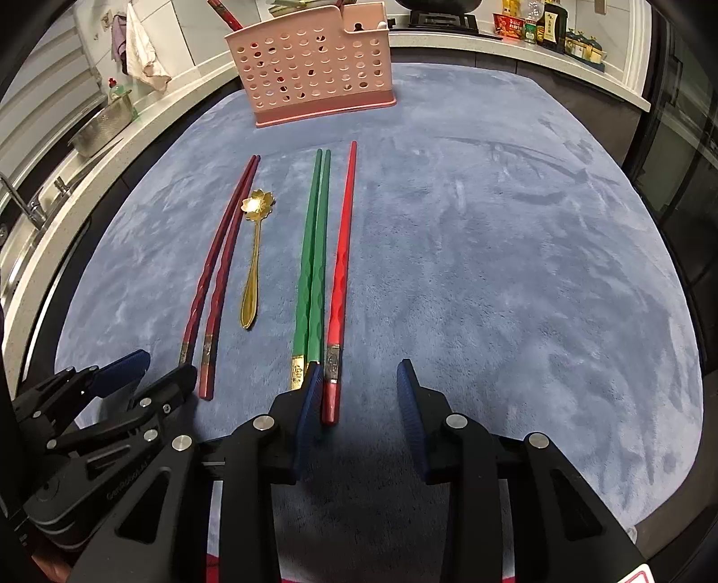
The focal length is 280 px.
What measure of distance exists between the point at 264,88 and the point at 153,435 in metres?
0.36

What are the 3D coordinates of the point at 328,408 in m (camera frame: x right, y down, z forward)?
(-0.015, 0.051, 0.125)

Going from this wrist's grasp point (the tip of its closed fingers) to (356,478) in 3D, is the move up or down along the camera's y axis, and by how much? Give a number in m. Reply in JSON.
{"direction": "down", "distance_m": 0.045}

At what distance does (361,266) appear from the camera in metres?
0.17

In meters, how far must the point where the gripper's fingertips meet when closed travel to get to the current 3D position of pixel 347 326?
0.03

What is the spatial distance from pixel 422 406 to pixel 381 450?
0.05 m

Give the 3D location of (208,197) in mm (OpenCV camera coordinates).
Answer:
(-152, -105, 235)

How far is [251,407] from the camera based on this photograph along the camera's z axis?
13.3cm

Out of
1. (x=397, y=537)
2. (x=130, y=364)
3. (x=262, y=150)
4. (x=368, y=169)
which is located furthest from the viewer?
(x=262, y=150)

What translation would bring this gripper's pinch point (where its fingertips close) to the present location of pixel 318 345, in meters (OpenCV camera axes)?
(-0.023, -0.014, 0.012)

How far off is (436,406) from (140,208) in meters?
0.40

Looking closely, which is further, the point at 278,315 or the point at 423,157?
the point at 423,157

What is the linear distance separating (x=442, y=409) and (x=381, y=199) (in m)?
0.16

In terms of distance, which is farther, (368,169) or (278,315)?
(368,169)

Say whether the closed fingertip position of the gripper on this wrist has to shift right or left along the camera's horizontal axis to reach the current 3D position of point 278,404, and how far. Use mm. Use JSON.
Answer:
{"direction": "left", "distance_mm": 30}

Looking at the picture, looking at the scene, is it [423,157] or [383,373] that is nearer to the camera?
[383,373]

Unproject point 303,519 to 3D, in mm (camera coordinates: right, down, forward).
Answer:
(-27, 104, 101)

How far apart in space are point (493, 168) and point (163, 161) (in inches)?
18.66

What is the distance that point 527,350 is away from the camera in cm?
12.6

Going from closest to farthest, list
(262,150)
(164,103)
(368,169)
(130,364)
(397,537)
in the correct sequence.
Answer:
(397,537), (130,364), (368,169), (262,150), (164,103)

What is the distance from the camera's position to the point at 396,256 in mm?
166

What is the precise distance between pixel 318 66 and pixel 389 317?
0.959 ft

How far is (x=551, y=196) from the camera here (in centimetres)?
17.7

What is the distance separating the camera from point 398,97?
29.4 centimetres

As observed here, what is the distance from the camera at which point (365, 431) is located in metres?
0.12

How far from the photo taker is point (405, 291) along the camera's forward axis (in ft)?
0.51

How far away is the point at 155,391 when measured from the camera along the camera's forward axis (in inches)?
4.35
